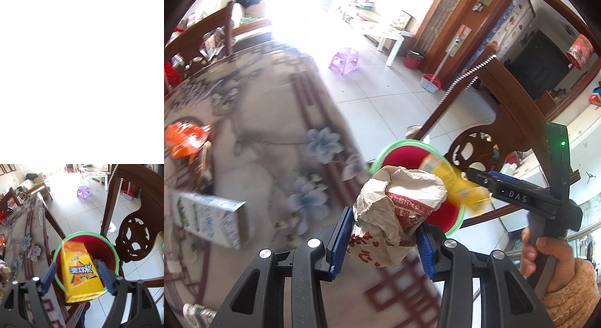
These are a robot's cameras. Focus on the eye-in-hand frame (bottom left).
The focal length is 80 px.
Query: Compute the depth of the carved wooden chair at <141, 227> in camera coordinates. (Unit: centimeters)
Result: About 18.8 centimeters
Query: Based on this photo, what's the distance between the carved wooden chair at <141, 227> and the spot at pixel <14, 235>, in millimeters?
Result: About 543 millimeters
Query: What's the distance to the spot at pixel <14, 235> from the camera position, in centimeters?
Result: About 28.1 centimeters
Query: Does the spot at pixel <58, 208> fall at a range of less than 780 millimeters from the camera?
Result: No
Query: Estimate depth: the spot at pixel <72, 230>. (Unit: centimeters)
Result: About 115.0 centimeters
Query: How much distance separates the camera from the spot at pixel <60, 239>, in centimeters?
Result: About 112.8 centimeters
